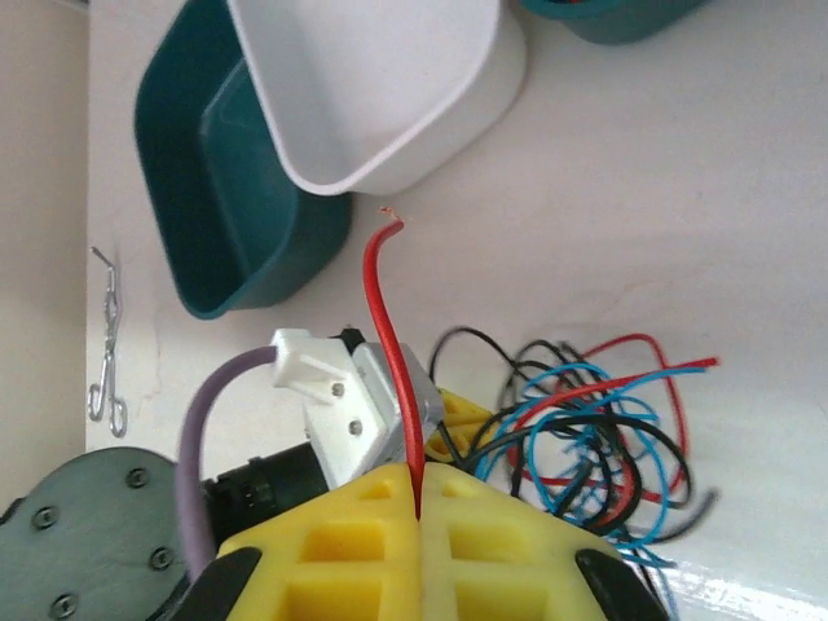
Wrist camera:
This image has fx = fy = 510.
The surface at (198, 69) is 3.3 centimeters above the work surface.
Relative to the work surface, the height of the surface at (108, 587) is 21.3 centimeters.
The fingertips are 20.1 centimeters off the work surface.
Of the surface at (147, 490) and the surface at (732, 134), the surface at (732, 134) is lower.
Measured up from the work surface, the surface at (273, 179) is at 0.0 centimeters.
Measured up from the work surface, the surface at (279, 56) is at 4.3 centimeters.
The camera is 27.7 centimeters above the work surface.
